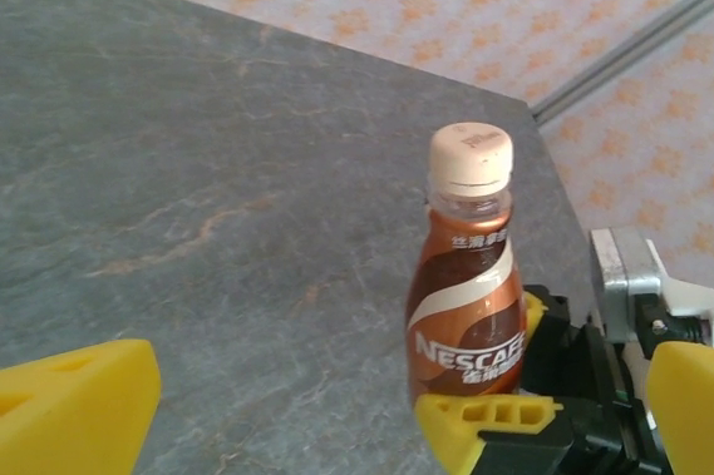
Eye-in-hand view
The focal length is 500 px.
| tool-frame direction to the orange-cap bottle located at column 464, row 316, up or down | down |
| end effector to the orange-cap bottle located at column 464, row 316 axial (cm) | 9.3 |
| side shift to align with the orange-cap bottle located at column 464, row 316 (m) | right: 0.026 |
